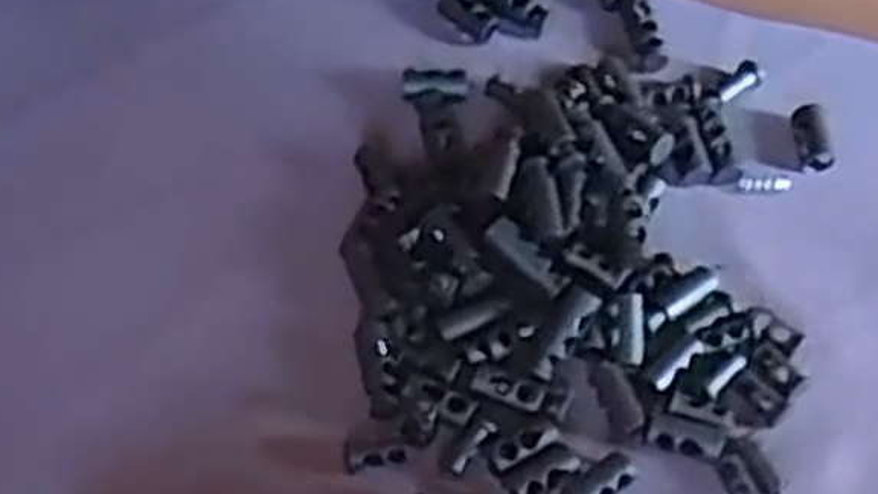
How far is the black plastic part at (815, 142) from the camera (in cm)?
34.3
